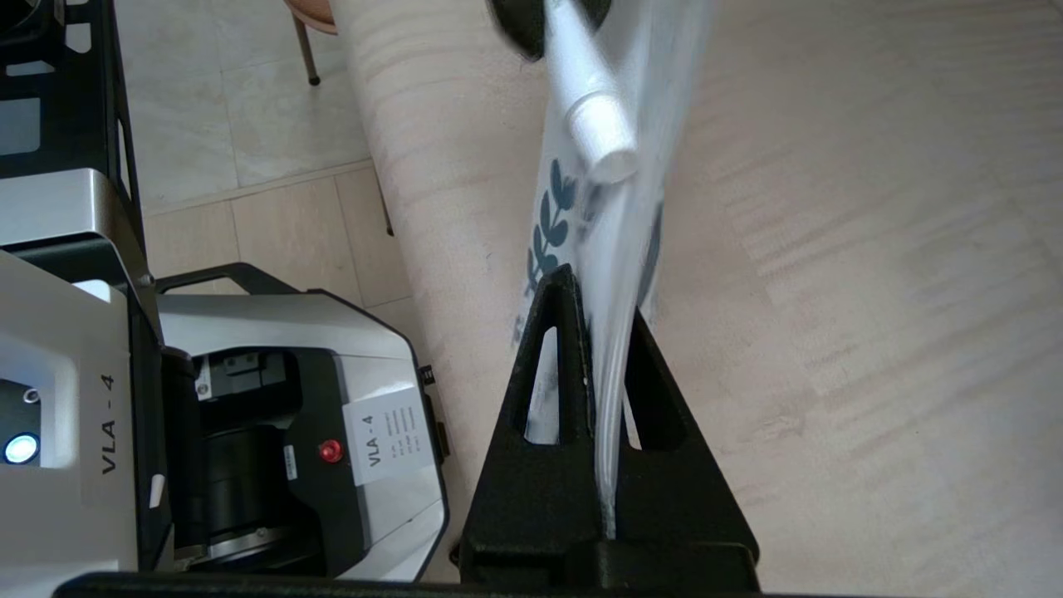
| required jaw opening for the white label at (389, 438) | 0.100 m |
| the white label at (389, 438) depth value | 0.687 m |
